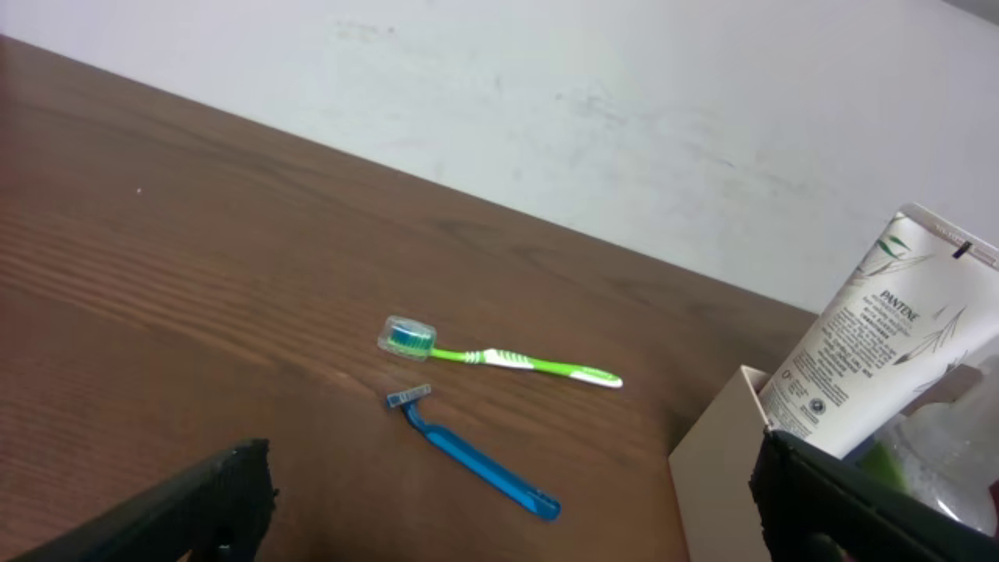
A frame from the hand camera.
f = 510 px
Operator: How far are you from the green toothbrush? Measure from the fingertips. (in centimeters)
Robot: 25.3 cm.
Operator: How far are you from the white tube? Measure from the fingertips. (in centimeters)
Robot: 23.1 cm.
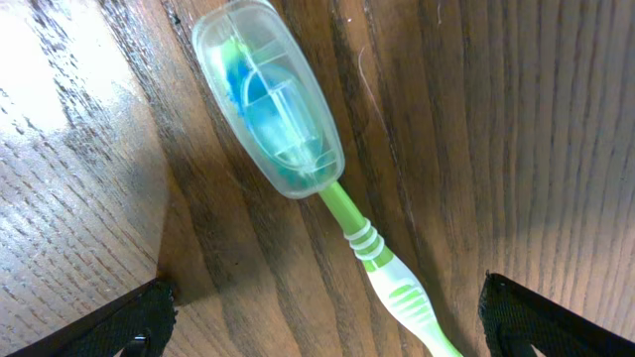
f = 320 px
Operator: How far are you from the green toothbrush? Measure from the fingertips. (in centimeters)
Robot: 6.3 cm.
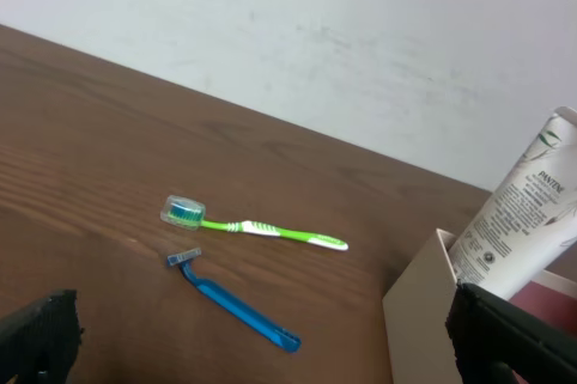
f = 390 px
Operator: How far are you from the blue razor? Measure from the fingertips. (in centimeters)
Robot: 20.6 cm.
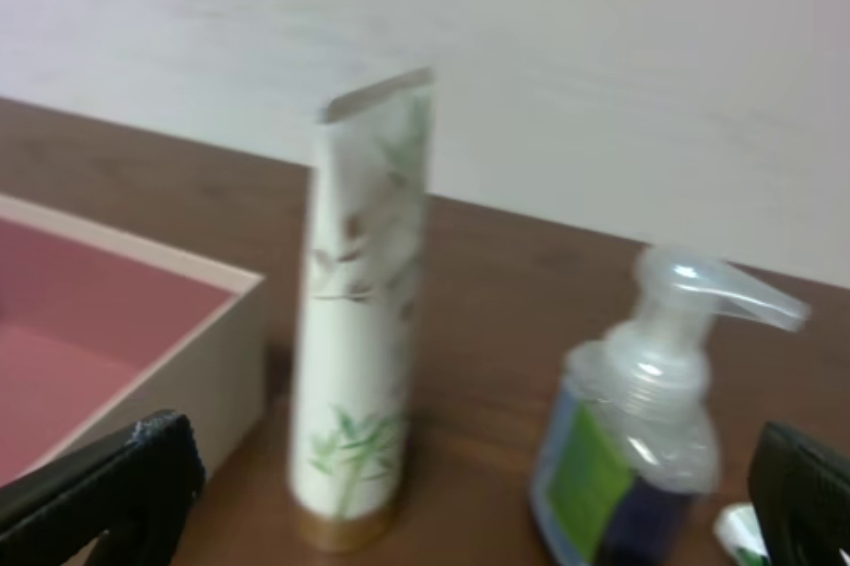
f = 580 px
Operator: How far are you from the bottle @ (626,468)? Measure from the fingertips. (in centimeters)
Robot: 14.4 cm.
